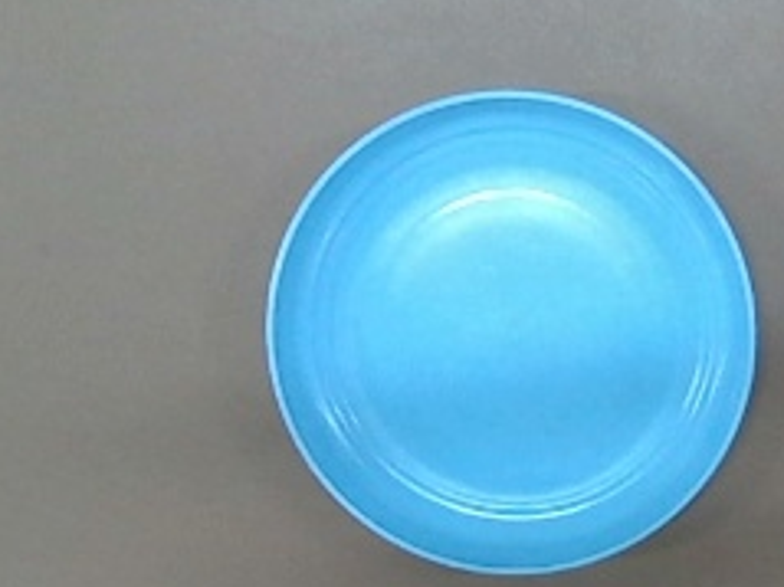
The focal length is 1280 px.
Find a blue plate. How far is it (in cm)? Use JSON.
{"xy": [513, 306], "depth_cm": 52.5}
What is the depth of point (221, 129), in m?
0.521
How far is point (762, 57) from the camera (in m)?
0.505
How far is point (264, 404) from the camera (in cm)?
54.7
